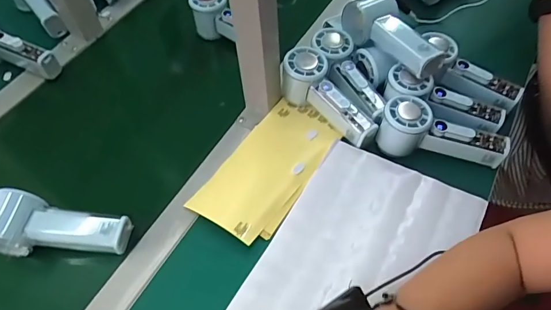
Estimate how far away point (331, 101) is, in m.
0.488
